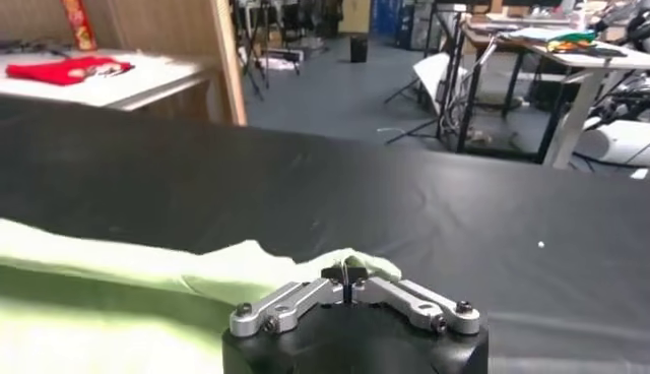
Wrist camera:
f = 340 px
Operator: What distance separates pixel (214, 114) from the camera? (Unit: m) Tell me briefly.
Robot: Pixel (214, 114) appears at a camera distance of 1.29 metres.
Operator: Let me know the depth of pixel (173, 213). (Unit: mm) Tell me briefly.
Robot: Measured from the camera, pixel (173, 213) is 394 millimetres away.
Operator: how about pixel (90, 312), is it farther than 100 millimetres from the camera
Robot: yes
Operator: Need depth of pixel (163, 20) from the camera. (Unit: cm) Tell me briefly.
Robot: The distance from the camera to pixel (163, 20) is 139 centimetres.
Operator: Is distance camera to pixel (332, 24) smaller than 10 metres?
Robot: yes
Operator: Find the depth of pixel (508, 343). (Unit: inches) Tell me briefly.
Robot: The z-distance from the camera to pixel (508, 343) is 10 inches.
